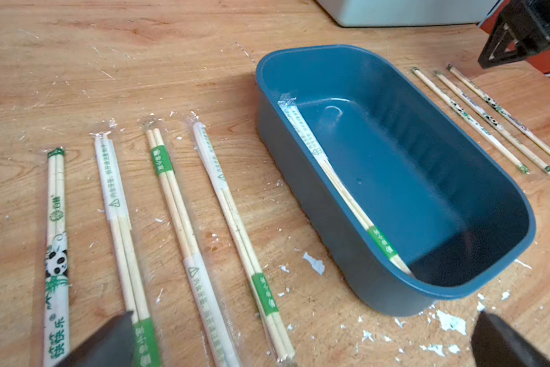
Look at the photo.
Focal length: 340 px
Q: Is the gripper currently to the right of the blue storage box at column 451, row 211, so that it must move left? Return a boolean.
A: False
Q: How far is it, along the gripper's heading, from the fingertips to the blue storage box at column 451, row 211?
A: 7.7 in.
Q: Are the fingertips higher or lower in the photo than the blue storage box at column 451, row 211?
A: Lower.
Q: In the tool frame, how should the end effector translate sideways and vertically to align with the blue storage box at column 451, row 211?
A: Right by 5.7 in, down by 4.5 in.
